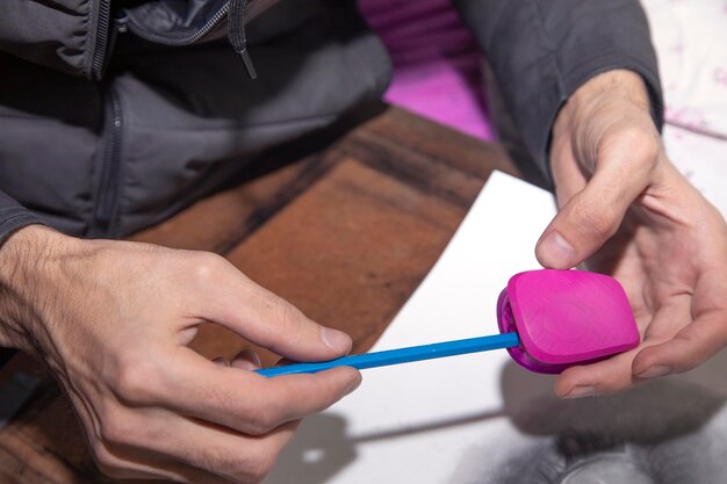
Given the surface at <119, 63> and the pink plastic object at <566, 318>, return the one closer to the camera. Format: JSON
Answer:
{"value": "pink plastic object at <566, 318>"}
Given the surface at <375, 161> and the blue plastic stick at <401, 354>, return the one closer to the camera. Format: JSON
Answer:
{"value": "blue plastic stick at <401, 354>"}
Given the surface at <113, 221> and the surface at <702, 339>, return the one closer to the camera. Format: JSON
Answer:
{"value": "surface at <702, 339>"}
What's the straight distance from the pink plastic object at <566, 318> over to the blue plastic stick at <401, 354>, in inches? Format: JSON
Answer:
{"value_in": 2.8}
